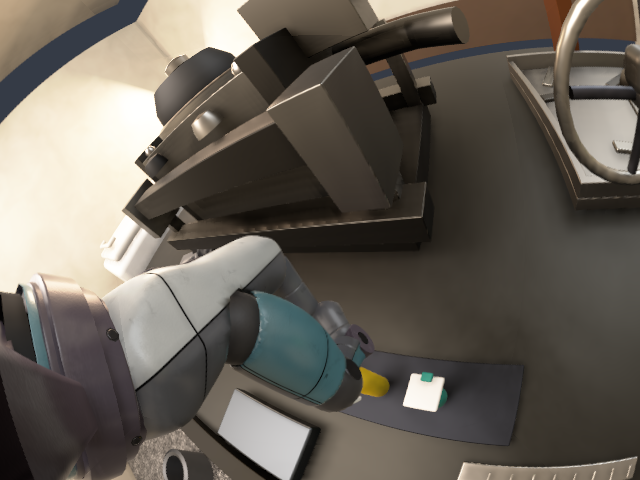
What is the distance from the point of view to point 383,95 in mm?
532

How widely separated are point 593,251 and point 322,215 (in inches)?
15.50

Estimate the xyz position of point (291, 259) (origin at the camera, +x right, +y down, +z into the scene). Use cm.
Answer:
(-5.6, 3.8, 51.2)

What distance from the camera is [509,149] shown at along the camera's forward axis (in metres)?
0.374

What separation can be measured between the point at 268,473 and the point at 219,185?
16.93 inches

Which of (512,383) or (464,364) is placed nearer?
(512,383)

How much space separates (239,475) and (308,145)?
438mm

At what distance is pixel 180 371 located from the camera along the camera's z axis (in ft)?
0.193

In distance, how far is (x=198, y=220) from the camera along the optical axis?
27.74 inches

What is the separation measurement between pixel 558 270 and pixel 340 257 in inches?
13.47

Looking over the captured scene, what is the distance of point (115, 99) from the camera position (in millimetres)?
1578

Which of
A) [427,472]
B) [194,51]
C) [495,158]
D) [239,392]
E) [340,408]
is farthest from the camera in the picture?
[194,51]

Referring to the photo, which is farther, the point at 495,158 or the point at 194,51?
the point at 194,51

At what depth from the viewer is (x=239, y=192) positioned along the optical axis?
509 millimetres

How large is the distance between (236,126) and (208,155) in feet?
0.242

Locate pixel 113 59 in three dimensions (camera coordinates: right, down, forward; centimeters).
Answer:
(-192.9, -168.6, 146.6)

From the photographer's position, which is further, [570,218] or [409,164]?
[409,164]

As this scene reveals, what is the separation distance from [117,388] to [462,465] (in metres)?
0.304

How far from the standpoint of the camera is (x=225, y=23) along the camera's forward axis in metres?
1.554

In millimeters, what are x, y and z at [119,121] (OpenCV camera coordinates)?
(-1760, -1040, 1647)

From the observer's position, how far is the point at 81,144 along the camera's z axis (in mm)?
1389

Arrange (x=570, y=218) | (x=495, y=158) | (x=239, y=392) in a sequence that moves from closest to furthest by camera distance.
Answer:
(x=570, y=218)
(x=239, y=392)
(x=495, y=158)

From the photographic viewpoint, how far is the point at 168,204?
0.485 metres
